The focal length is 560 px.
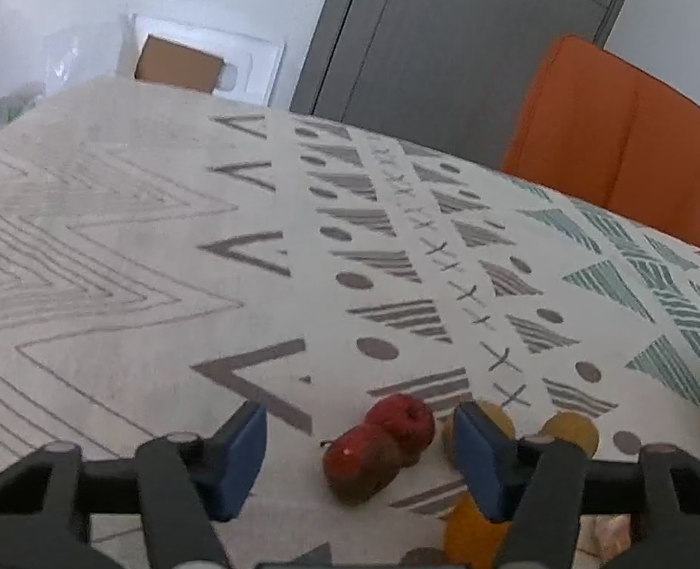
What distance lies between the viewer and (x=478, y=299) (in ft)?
0.959

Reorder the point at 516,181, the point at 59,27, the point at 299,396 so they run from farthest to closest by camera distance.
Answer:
the point at 59,27
the point at 516,181
the point at 299,396

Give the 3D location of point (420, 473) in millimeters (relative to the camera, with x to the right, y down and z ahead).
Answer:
(25, 67, 190)

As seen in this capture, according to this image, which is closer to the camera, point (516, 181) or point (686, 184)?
point (516, 181)

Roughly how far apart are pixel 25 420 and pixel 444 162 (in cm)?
39.5

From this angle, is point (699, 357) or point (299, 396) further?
point (699, 357)

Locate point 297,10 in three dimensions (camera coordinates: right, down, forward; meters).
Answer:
(-0.153, -0.783, 1.460)

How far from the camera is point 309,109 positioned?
1633 millimetres

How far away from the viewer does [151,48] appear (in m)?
1.420

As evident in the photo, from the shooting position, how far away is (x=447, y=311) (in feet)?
0.890

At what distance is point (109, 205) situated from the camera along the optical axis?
25.7 centimetres

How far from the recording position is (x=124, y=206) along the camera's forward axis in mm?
261

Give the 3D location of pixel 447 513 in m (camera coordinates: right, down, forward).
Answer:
(0.033, 0.079, 0.179)

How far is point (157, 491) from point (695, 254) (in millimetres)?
620

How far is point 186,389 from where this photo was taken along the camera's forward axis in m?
0.182

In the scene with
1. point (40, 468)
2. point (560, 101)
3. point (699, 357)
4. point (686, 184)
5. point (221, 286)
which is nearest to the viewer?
point (40, 468)

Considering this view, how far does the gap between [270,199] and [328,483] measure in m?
0.183

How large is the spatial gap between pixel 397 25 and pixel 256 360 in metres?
1.534

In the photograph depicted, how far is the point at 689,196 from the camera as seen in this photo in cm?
79.1

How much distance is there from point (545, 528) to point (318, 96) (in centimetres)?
165.7

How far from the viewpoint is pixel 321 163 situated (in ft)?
1.236

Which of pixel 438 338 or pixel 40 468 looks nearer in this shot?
pixel 40 468

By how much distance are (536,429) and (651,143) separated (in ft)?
2.451
